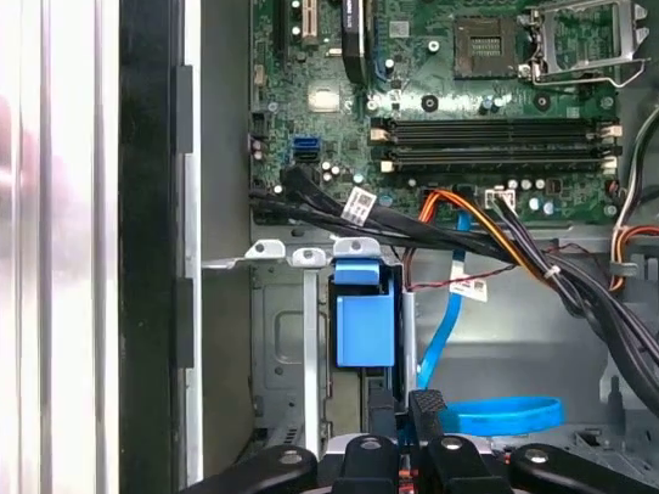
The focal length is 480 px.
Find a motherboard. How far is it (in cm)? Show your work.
Location: (400, 88)
Edges: (252, 77), (610, 77)
Apparent size = 610 - 252 = 358 px
Real size ~ 23.5 cm
Depth = focal length * real size / apparent size = 480 * 23.5 / 358 = 31.5 cm
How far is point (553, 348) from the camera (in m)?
0.34
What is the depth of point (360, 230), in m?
0.26
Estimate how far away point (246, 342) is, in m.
0.32
